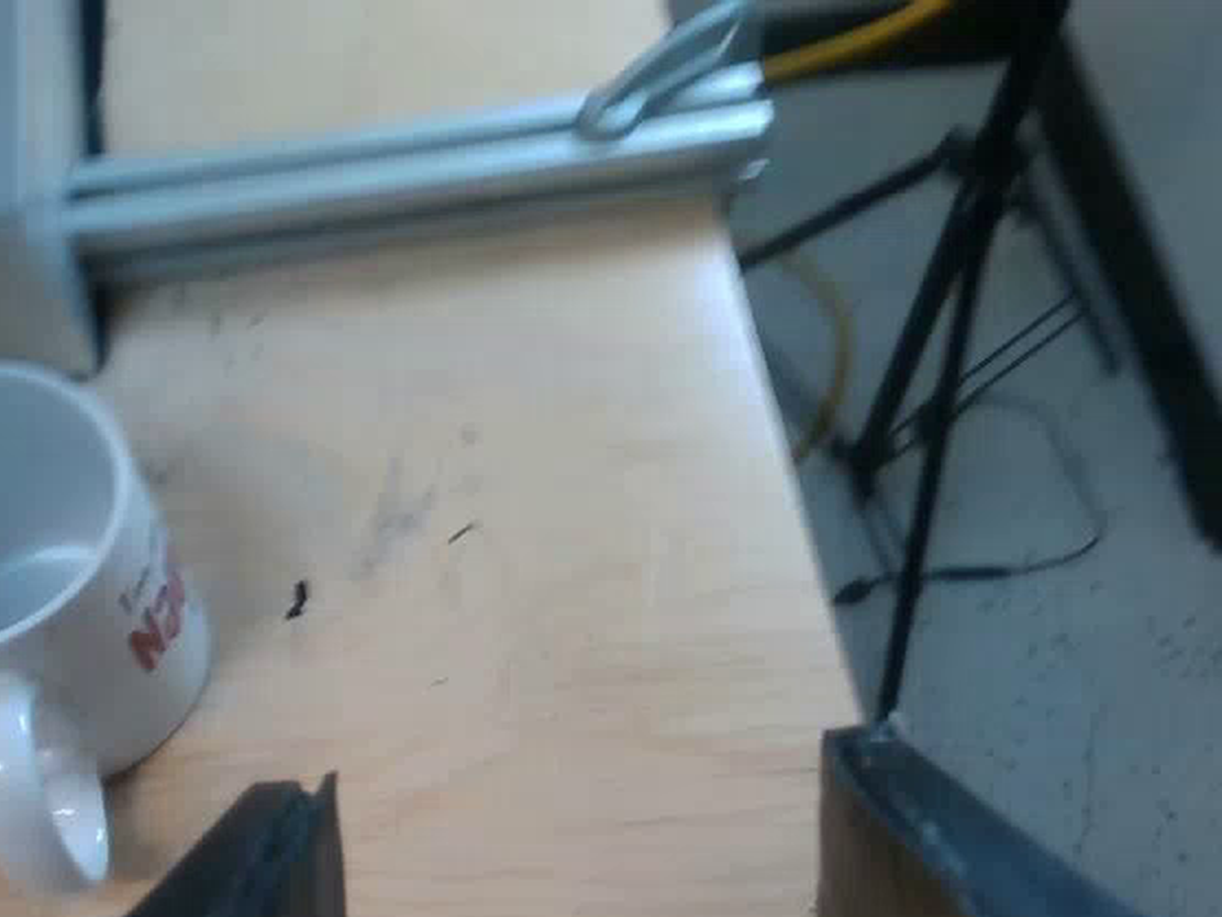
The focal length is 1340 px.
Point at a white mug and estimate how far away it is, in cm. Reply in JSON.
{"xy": [3, 592], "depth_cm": 40.7}
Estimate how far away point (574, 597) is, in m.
0.421
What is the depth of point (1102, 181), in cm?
140.5
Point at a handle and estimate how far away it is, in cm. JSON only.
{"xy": [31, 781], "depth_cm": 31.1}
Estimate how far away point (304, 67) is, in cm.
52.0
